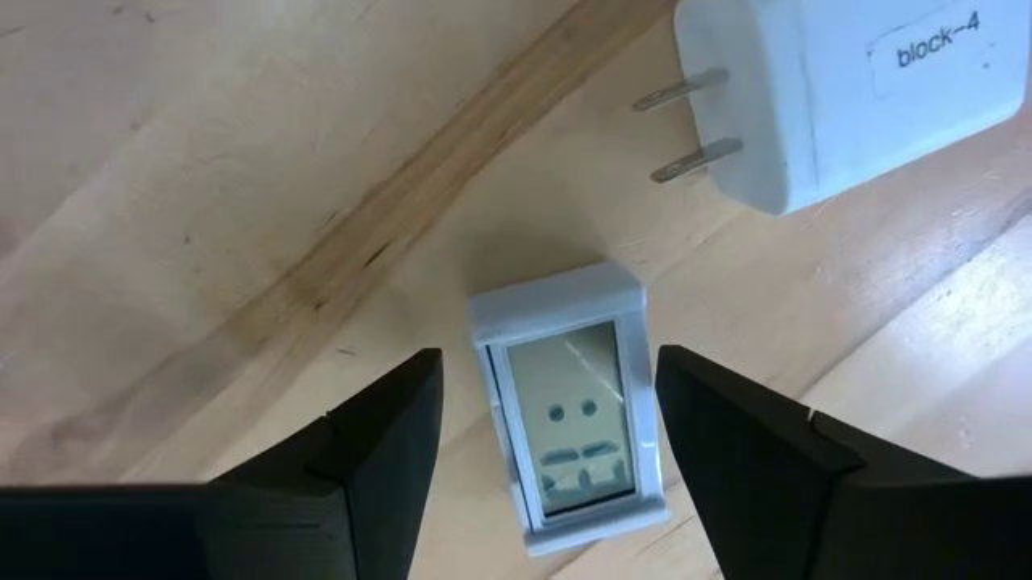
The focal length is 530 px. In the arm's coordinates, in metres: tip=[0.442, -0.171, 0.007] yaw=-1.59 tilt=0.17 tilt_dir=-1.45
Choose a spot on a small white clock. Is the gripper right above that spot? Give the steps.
Small white clock: at (560, 339)
Where the gripper would land: (564, 376)
Offset right in the picture ≈ -0.002 m
Offset up in the picture ≈ 0.010 m
Picture right, in the arm's axes = (cos(yaw), sin(yaw)) = (cos(-1.59), sin(-1.59)) = (-0.019, -1.000)
Picture up, in the arm's axes = (-sin(yaw), cos(yaw)) = (1.000, -0.019)
Move = offset right * picture right + offset up * picture up = -0.002 * (-0.019, -1.000) + 0.010 * (1.000, -0.019) = (0.010, 0.002) m
Goal = tip + move = (0.442, -0.171) + (0.010, 0.002) = (0.452, -0.169) m
Length of the move = sqrt(0.010^2 + 0.002^2) = 0.010 m
Lined up (within 0.02 m)? 0.010 < 0.02, so yes
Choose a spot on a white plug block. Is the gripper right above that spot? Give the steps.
White plug block: at (836, 87)
Where the gripper would land: (564, 376)
Offset right in the picture ≈ 0.037 m
Offset up in the picture ≈ 0.056 m
Picture right, in the arm's axes = (cos(yaw), sin(yaw)) = (cos(-1.59), sin(-1.59)) = (-0.019, -1.000)
Picture up, in the arm's axes = (-sin(yaw), cos(yaw)) = (1.000, -0.019)
Move = offset right * picture right + offset up * picture up = 0.037 * (-0.019, -1.000) + 0.056 * (1.000, -0.019) = (0.055, -0.038) m
Goal = tip + move = (0.442, -0.171) + (0.055, -0.038) = (0.497, -0.209) m
Length of the move = sqrt(0.055^2 + (-0.038)^2) = 0.067 m
Lined up (within 0.02 m)? 0.067 >= 0.02, so no
